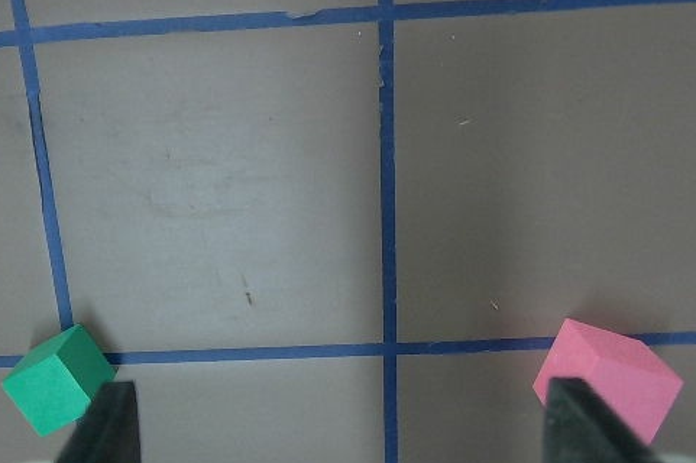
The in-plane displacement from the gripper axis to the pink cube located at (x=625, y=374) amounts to 19.5 centimeters to the right and 11.0 centimeters down.
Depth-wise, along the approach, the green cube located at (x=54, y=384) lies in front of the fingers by 27.4 centimeters.
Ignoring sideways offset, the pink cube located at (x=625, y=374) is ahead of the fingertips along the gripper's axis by 25.9 centimeters.
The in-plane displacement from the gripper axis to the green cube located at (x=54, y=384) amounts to 17.8 centimeters to the left and 12.7 centimeters down.
